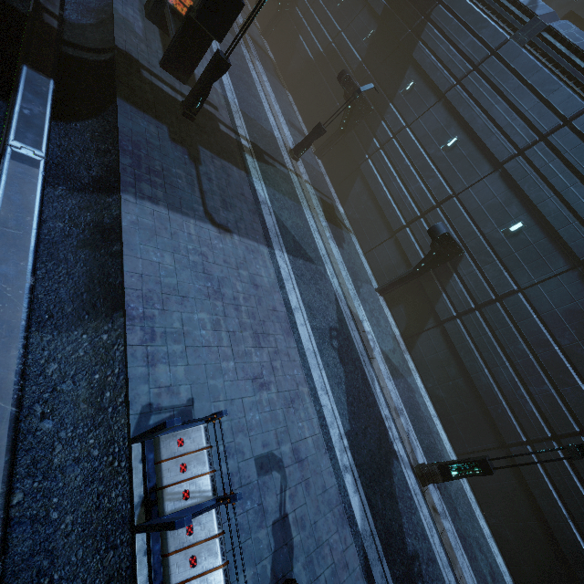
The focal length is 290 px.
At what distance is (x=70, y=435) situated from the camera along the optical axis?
4.89 meters

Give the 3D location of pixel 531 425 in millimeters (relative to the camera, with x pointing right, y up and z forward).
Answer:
(10235, -5712, 12477)

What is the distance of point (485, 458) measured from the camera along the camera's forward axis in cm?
947

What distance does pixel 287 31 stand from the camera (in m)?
28.0

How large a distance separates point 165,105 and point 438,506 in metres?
17.7

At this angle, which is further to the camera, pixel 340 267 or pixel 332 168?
pixel 332 168

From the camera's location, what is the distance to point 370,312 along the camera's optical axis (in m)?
15.2

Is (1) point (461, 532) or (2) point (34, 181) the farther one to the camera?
(1) point (461, 532)

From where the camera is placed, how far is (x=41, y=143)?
6598 mm

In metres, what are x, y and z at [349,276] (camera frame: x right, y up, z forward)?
(3.07, 0.85, 15.48)

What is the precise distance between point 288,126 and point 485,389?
2018 cm

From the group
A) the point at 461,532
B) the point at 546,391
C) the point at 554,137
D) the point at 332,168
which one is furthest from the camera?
the point at 332,168

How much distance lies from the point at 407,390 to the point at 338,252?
25.3 feet

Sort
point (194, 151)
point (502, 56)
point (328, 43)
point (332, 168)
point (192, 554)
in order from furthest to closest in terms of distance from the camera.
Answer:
point (328, 43) → point (332, 168) → point (502, 56) → point (194, 151) → point (192, 554)

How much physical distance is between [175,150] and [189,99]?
8.58 ft

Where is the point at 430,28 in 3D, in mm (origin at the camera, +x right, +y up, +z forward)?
(8685, 16538, 18344)

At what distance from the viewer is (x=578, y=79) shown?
44.6 feet

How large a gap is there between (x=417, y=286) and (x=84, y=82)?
16781 mm

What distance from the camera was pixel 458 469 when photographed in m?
10.2

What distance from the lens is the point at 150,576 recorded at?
4102 mm

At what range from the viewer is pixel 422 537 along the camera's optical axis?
9188 mm

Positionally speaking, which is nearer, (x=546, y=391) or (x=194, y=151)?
(x=194, y=151)

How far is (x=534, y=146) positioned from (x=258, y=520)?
61.0 feet
